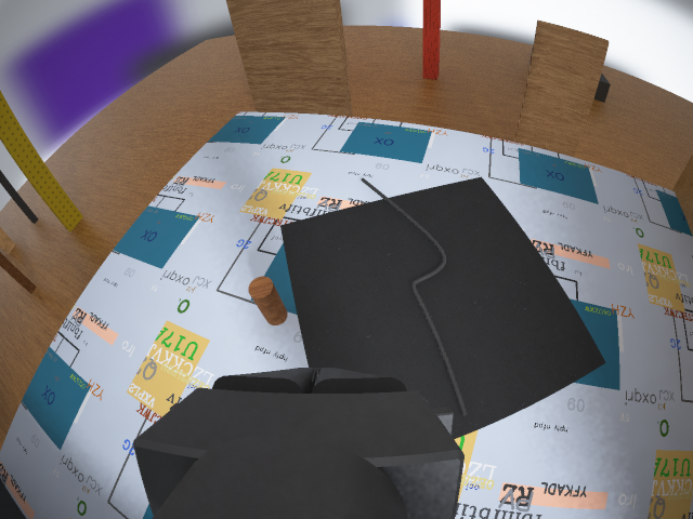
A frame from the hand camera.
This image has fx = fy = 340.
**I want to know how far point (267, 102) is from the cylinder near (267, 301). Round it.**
Approximately 1.60 meters

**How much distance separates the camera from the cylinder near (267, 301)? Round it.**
Approximately 0.40 meters

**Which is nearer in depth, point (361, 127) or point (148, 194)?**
Point (361, 127)

